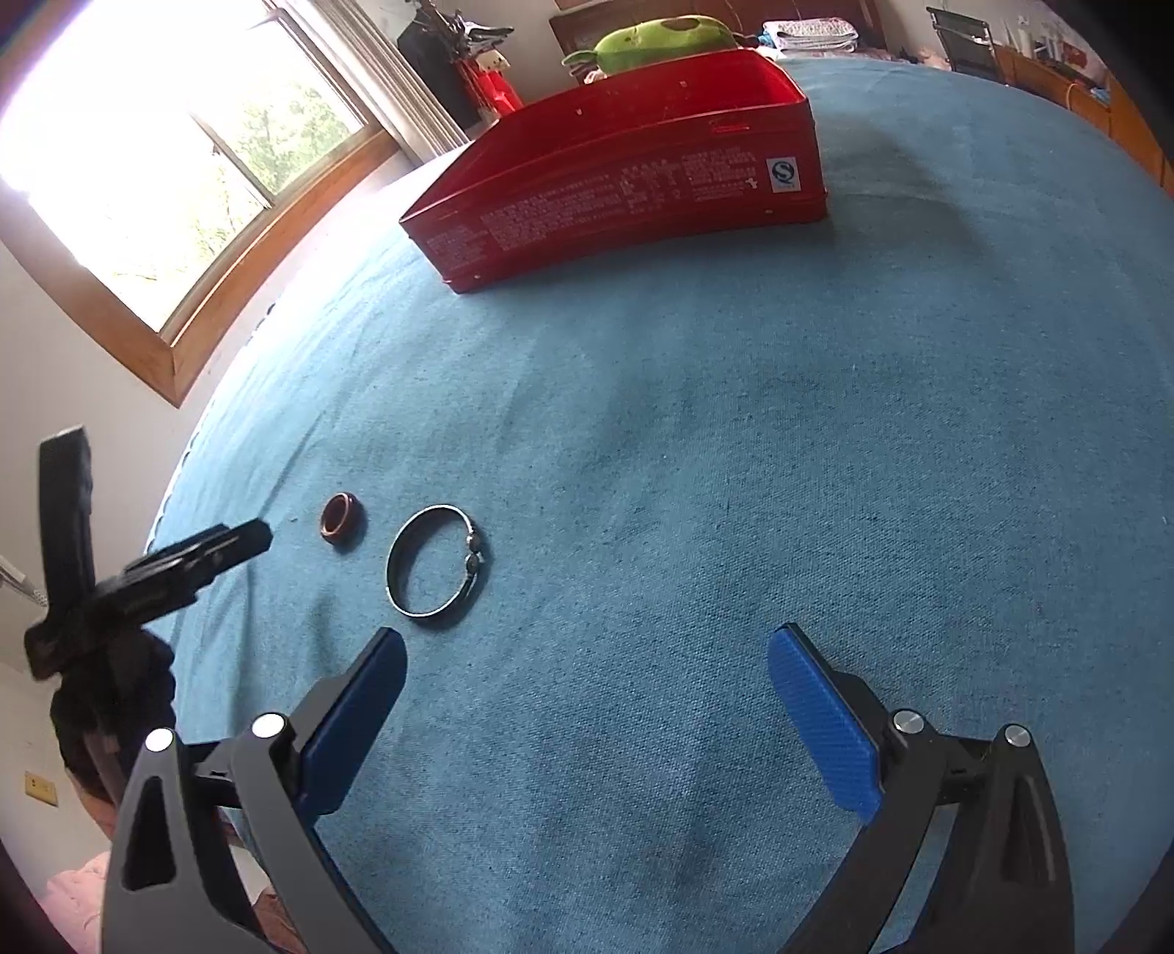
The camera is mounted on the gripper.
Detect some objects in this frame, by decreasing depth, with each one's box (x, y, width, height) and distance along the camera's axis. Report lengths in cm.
1. brown ring: [319, 492, 42, 55]; 21.7 cm
2. silver metal bracelet: [386, 504, 98, 118]; 18.7 cm
3. red box: [401, 50, 425, 242]; 15.1 cm

